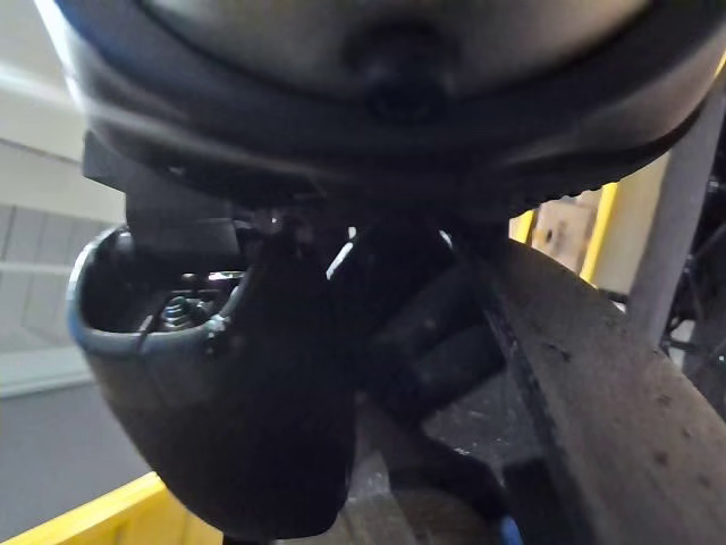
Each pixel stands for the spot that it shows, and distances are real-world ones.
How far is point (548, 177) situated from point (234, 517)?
0.091m

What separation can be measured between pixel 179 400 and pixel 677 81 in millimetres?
96

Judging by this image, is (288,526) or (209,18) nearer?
(209,18)

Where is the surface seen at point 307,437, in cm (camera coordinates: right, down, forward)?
(-1.2, 3.1, 6.6)

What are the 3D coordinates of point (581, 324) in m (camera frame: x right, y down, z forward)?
(0.040, 0.009, 0.065)

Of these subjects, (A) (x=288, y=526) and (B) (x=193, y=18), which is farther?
(A) (x=288, y=526)

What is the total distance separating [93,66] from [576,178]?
0.084 meters

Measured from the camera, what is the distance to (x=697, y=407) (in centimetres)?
6.1

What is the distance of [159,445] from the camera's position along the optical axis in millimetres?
61

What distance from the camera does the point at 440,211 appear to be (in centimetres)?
7.1

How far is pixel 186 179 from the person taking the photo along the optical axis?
0.065 metres

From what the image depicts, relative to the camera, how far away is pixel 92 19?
0.158 ft

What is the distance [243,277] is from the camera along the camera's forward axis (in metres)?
0.063

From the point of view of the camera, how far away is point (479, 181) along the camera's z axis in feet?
0.212

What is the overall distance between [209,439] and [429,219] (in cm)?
5.9

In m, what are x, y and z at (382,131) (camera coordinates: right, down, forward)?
(0.002, -0.024, 0.057)

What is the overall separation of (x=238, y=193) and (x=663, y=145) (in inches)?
3.23

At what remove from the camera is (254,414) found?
60 mm

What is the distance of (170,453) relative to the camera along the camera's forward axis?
2.42 inches

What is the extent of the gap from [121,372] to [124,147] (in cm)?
4.0
